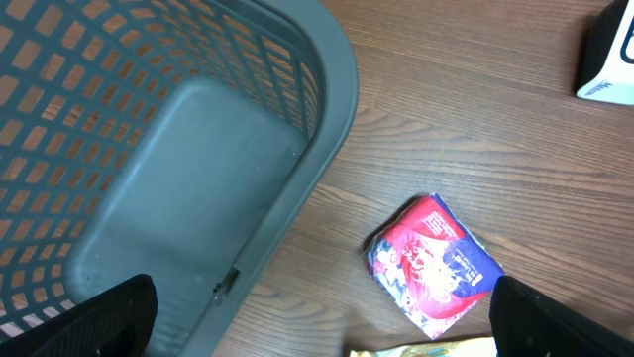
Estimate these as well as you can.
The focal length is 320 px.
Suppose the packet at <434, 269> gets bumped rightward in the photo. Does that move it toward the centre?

no

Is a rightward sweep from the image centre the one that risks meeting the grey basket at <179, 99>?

no

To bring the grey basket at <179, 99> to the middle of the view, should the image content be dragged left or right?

right

